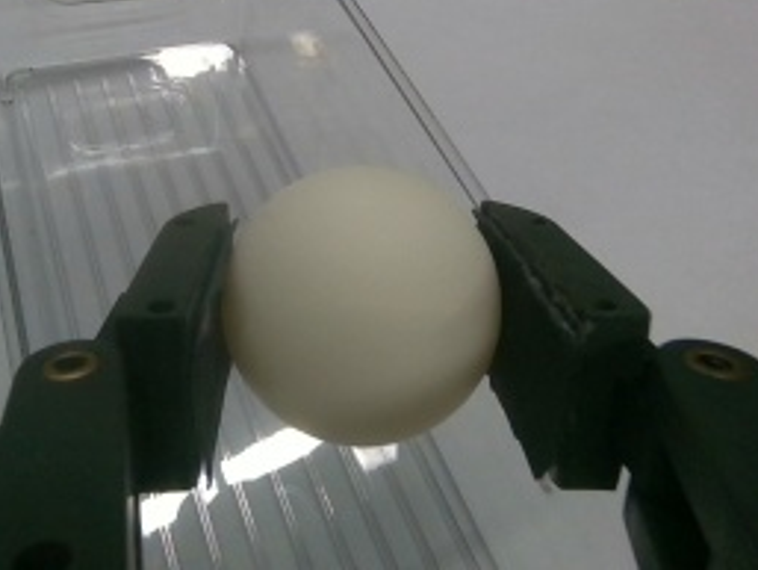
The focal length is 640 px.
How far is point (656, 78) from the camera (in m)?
0.30
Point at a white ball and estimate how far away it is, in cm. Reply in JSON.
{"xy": [364, 287], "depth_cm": 6.8}
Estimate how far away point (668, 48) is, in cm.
32.2
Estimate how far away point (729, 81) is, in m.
0.31
